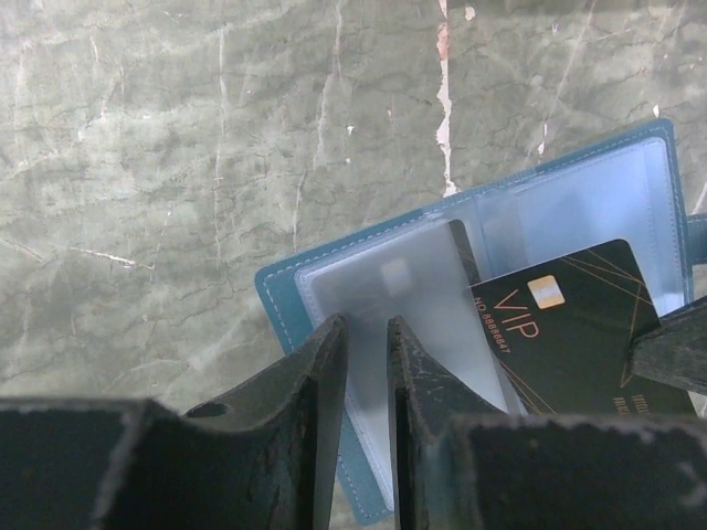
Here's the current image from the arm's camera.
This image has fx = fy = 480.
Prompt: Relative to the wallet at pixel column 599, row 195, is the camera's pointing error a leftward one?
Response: Yes

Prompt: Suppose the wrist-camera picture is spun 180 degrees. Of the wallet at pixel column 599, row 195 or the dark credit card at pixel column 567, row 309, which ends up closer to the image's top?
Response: The dark credit card

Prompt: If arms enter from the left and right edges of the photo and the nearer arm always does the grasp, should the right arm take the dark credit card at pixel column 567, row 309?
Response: Yes

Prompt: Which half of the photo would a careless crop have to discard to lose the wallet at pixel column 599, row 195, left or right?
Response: Right

